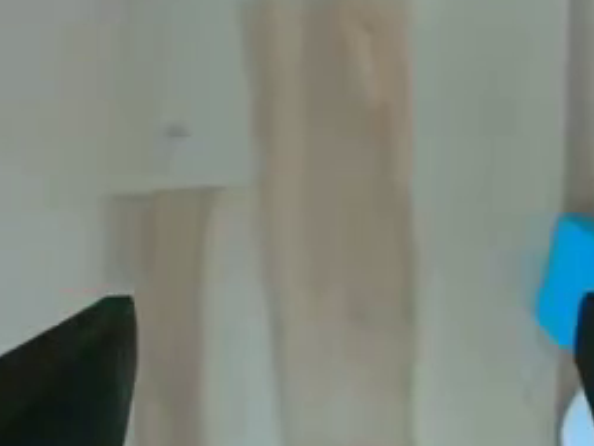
What's the camera's distance to the spot at pixel (338, 296)? Use a full sentence. The range from the camera to the spot at pixel (338, 296) is 221 mm.
How much distance lies between the spot at pixel (338, 296) and the spot at pixel (331, 197), point to point? Use a full sentence. The actual distance between the spot at pixel (338, 296) and the spot at pixel (331, 197) is close to 30 mm.
I need to know: is the spot at pixel (196, 286) over 100 mm from the camera? Yep
Find the depth of the spot at pixel (581, 411). Use a full sentence. The distance between the camera and the spot at pixel (581, 411) comes out to 229 mm.
